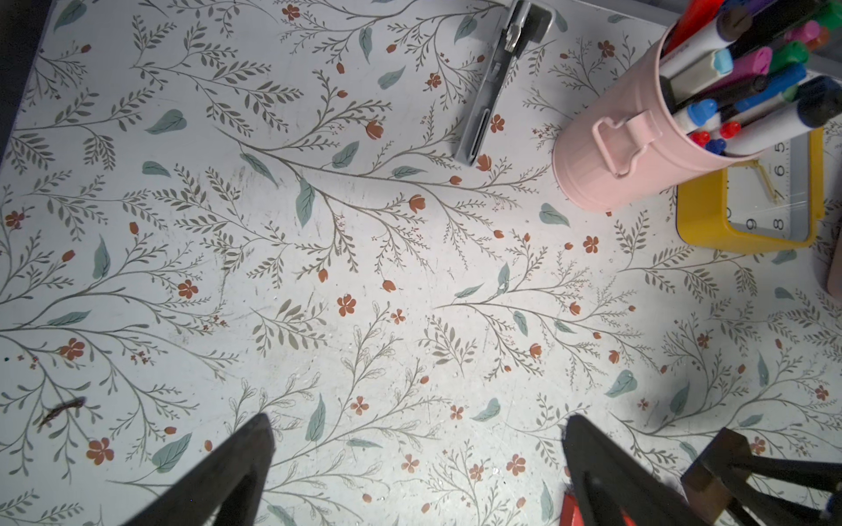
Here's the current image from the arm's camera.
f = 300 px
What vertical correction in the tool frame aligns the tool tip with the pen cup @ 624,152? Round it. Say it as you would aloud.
six centimetres up
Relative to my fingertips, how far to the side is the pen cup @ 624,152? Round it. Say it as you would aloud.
fourteen centimetres to the right
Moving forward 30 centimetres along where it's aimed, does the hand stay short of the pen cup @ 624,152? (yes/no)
no
